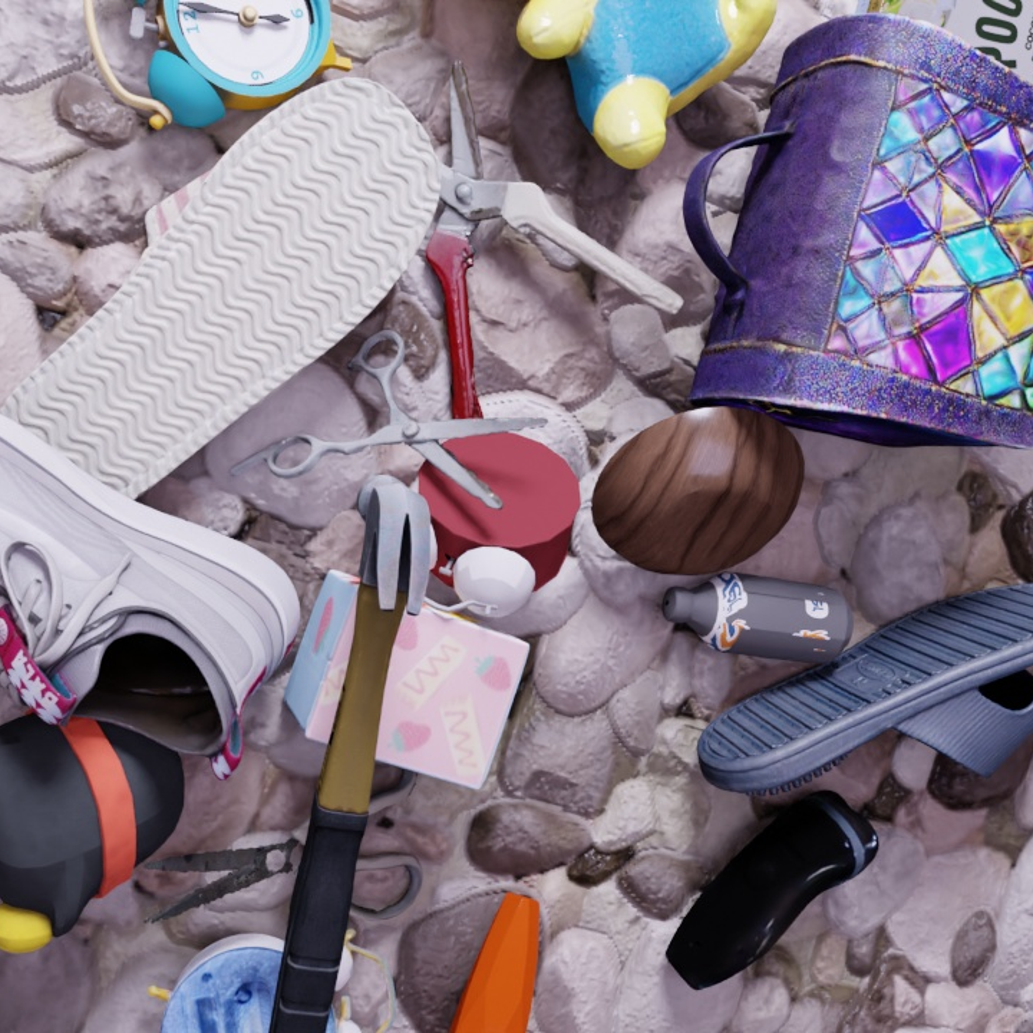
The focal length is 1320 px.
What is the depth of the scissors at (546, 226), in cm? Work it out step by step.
Edges: (451, 66), (679, 310)
Real size across the view ≈ 17.9 cm
Size in pixels = √((679 − 451)² + (310 − 66)²) = 334 px
Distance from the camera = focal length × real size / size in pixels = 1320 × 17.9 / 334 = 70.7 cm
